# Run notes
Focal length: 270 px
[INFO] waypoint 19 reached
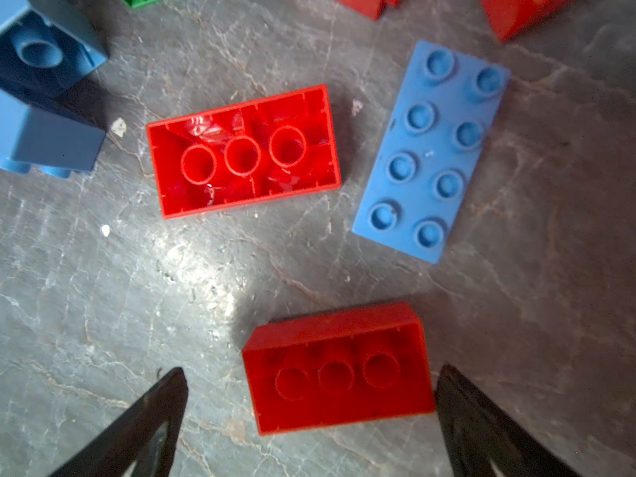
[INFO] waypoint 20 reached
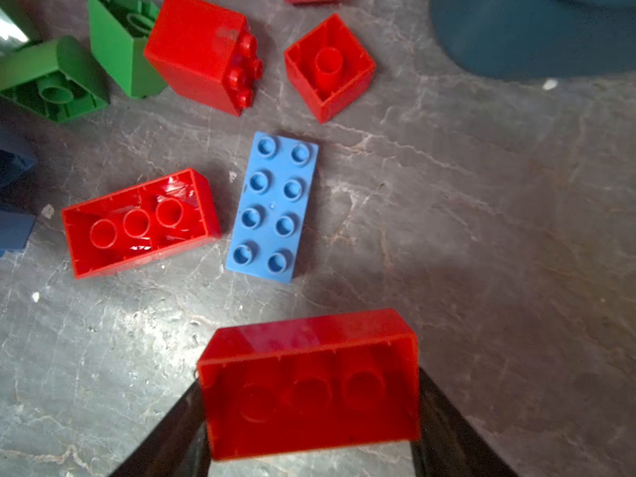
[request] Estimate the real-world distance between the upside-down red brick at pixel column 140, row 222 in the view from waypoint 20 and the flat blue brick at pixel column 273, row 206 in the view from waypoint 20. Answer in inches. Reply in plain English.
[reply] Somewhere around 2.6 inches.
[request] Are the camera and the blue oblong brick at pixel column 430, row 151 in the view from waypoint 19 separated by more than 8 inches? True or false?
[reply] false
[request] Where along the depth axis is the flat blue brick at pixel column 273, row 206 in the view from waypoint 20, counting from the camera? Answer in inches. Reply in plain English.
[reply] 5.0 inches, roughly.
